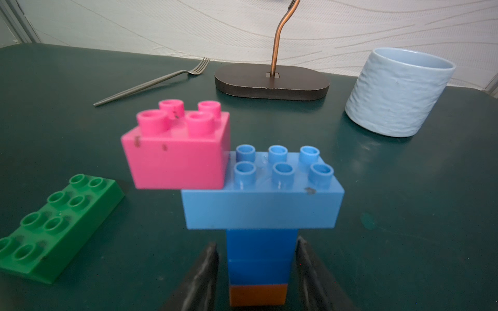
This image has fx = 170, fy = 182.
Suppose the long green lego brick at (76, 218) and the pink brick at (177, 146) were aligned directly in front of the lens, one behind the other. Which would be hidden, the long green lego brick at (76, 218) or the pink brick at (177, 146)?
the long green lego brick
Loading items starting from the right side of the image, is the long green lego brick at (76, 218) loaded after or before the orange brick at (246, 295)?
after
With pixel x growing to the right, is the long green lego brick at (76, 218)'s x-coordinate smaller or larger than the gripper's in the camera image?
smaller
